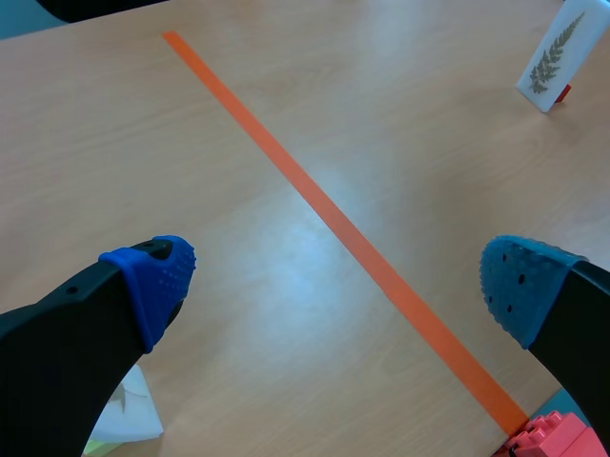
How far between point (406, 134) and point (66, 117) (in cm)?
36.1

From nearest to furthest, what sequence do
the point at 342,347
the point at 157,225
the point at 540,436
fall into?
the point at 540,436, the point at 342,347, the point at 157,225

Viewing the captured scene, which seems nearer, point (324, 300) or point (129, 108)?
point (324, 300)

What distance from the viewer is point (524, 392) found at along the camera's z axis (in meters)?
0.249

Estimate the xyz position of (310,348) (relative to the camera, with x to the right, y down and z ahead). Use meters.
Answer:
(0.001, 0.080, 0.263)

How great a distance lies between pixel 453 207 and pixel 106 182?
0.319 meters

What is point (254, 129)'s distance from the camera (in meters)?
0.390

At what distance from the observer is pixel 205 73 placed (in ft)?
1.453

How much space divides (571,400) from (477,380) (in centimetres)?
6.0

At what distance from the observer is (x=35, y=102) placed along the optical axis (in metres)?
0.409

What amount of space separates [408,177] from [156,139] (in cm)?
25.3

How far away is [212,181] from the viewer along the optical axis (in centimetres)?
34.8

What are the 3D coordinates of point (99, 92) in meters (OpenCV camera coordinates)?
(-0.236, -0.162, 0.420)

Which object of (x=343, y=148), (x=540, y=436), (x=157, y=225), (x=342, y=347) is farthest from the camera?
(x=343, y=148)

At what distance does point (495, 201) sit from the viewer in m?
0.339

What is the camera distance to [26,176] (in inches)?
13.72

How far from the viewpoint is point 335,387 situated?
0.249 m

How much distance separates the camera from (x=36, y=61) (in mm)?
451

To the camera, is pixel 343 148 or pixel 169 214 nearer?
pixel 169 214

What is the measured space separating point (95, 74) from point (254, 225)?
0.299m

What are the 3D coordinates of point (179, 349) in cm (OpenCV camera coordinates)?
(-9.0, 8.0, 26.1)

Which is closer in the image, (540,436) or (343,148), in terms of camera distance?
(540,436)

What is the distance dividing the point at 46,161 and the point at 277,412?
0.323 m
